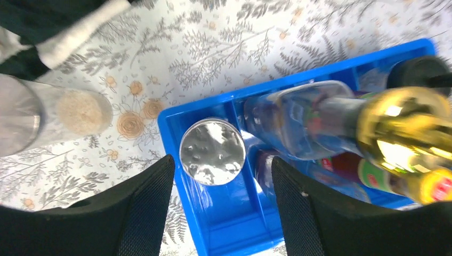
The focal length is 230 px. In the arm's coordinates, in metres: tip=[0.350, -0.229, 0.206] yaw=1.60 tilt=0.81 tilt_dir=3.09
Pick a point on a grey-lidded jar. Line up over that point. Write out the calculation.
Grey-lidded jar: pixel (212, 151)
Spot straight below the gripper: (219, 149)
Gap right in the picture ~ -0.007 m
Gap up in the picture ~ -0.002 m
Picture right, in the arm's axes = (cos(yaw), sin(yaw)) = (cos(1.60), sin(1.60)) = (-0.029, 1.000)
Picture up, in the arm's axes = (-sin(yaw), cos(yaw)) = (-1.000, -0.029)
Move = gap right * picture right + gap up * picture up = -0.007 * (-0.029, 1.000) + (-0.002) * (-1.000, -0.029) = (0.002, -0.007) m
Target = tip + move = (0.350, -0.229) + (0.002, -0.007) = (0.352, -0.236) m
Distance to move = sqrt(0.002**2 + (-0.007)**2) = 0.007 m
Lined up already (within 0.02 m)? 0.007 < 0.02, so yes
